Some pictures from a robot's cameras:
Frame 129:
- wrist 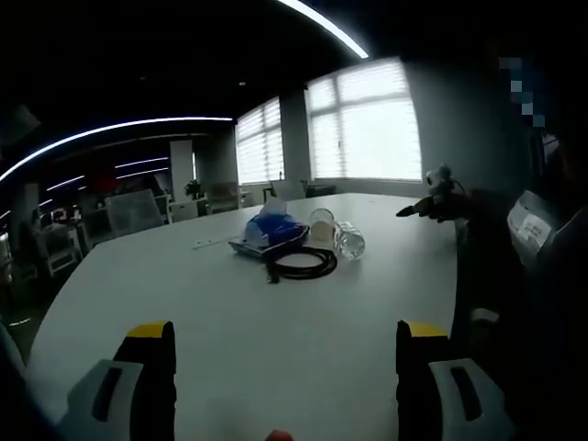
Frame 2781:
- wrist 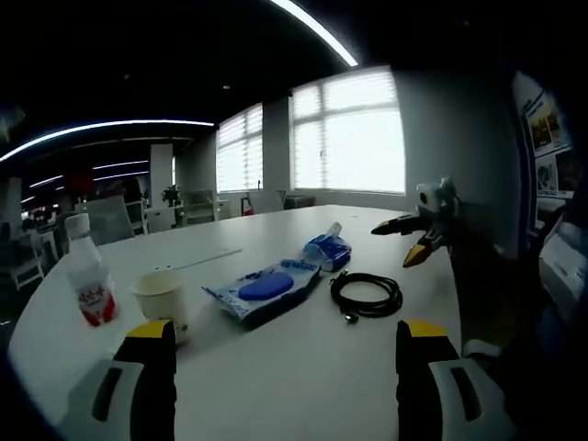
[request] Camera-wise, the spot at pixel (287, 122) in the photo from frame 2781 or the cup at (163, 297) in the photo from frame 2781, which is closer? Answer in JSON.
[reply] {"result": "cup at (163, 297) in the photo from frame 2781"}
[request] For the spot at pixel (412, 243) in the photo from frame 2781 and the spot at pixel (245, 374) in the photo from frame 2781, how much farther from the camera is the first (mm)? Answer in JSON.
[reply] {"result_mm": 441}
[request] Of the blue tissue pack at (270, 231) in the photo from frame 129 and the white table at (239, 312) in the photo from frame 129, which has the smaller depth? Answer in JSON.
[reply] {"result": "white table"}
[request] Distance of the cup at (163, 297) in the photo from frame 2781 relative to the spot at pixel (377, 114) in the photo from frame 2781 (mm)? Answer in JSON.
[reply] {"result_mm": 2630}
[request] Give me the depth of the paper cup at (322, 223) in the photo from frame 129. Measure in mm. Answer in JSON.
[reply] {"result_mm": 507}
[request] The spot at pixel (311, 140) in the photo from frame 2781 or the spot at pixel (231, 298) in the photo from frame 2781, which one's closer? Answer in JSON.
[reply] {"result": "spot at pixel (231, 298) in the photo from frame 2781"}
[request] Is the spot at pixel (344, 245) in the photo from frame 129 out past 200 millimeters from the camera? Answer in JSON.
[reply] {"result": true}
